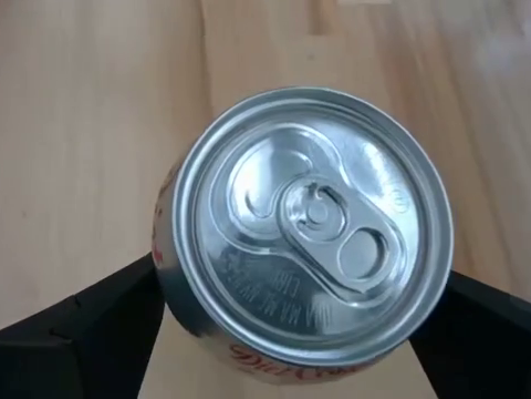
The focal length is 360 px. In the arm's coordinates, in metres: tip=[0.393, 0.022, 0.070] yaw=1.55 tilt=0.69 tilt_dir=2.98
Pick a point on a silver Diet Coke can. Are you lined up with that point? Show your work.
Silver Diet Coke can: at (305, 226)
Spot straight below the gripper: (283, 263)
Gap right in the image ≈ -0.004 m
Gap up in the image ≈ 0.000 m
Image right, in the arm's axes = (cos(yaw), sin(yaw)) = (cos(1.55), sin(1.55)) = (0.021, 1.000)
Image up, in the arm's axes = (-sin(yaw), cos(yaw)) = (-1.000, 0.021)
Move = gap right · image right + gap up · image up = -0.004 · (0.021, 1.000) + 0.000 · (-1.000, 0.021) = (0.000, -0.004) m
Goal = tip + move = (0.393, 0.022) + (0.000, -0.004) = (0.393, 0.018) m
Distance to move = √(0.000² + (-0.004)²) = 0.004 m
Lined up (within 0.02 m)? 0.004 < 0.02, so yes
